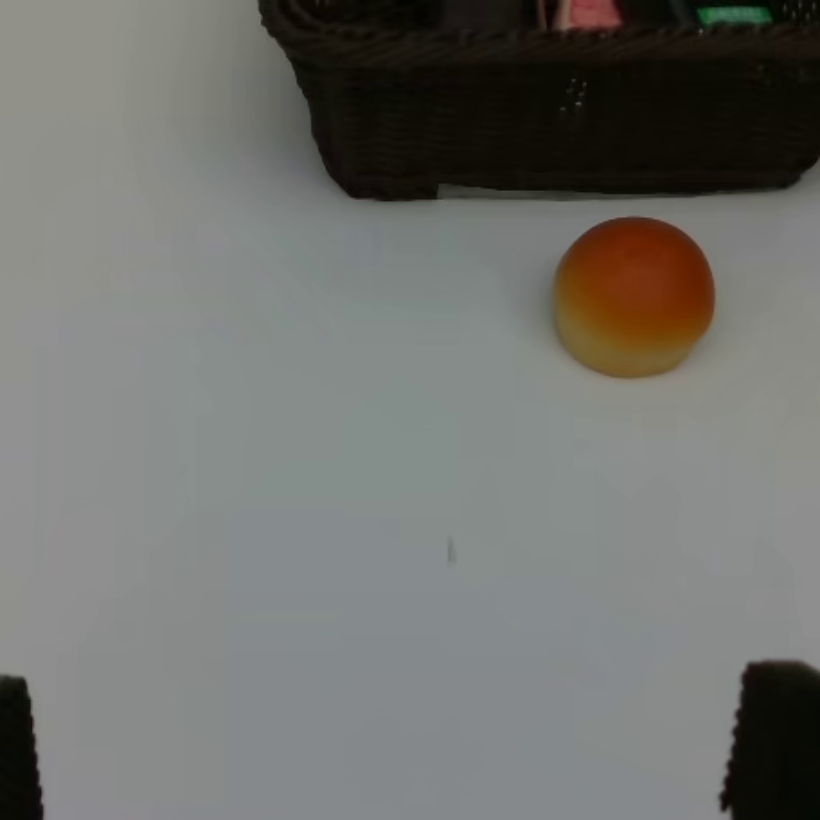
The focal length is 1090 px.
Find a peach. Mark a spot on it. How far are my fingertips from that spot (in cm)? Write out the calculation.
Where the fingertips would meet: pixel (382, 703), depth ~ 12.4 cm
Peach: pixel (633, 295), depth ~ 44.3 cm
Ahead = object depth - fingertip depth = 44.3 - 12.4 = 31.9 cm
Right of the fingertips ~ 11.0 cm
Down from the fingertips ~ -8.8 cm
Distance = sqrt(ahead**2 + right**2 + down**2) = sqrt(31.9**2 + 11.0**2 + (-8.8)**2) = 34.9 cm
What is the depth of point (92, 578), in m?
0.41
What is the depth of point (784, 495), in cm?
43.3
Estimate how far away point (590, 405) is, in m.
0.46
